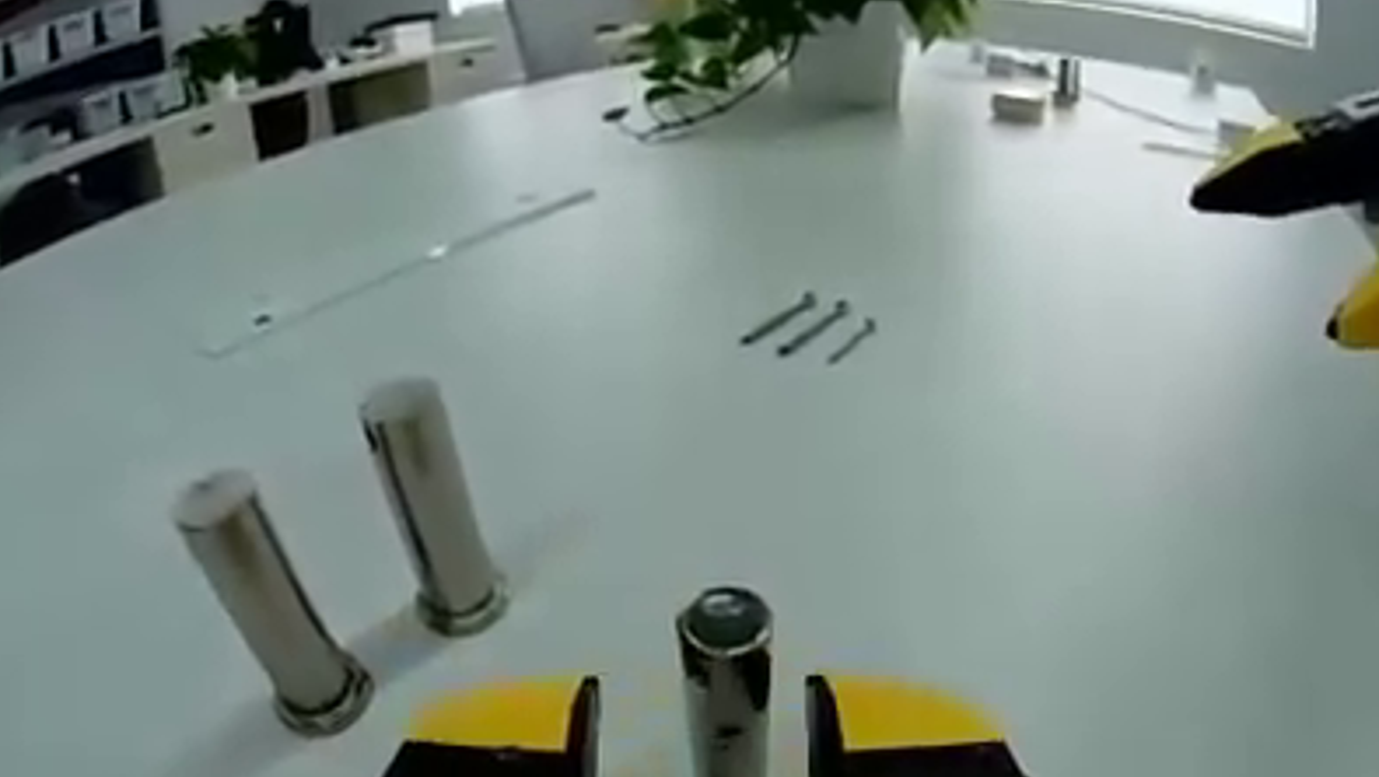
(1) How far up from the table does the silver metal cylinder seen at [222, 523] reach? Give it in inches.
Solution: I'd say 2.6 inches.
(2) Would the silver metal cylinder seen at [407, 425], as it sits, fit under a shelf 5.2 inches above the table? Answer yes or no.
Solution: yes
